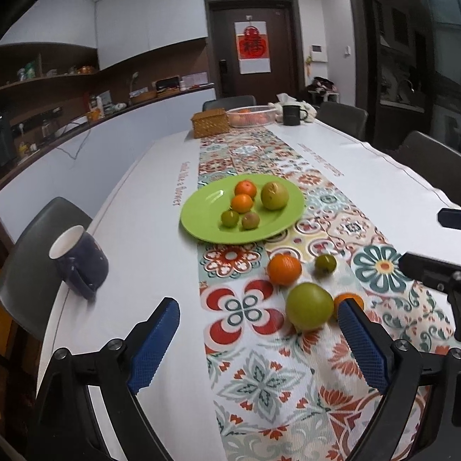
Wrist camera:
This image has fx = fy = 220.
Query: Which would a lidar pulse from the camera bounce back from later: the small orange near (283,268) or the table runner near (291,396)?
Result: the small orange
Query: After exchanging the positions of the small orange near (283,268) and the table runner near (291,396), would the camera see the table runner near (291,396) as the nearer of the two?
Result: no
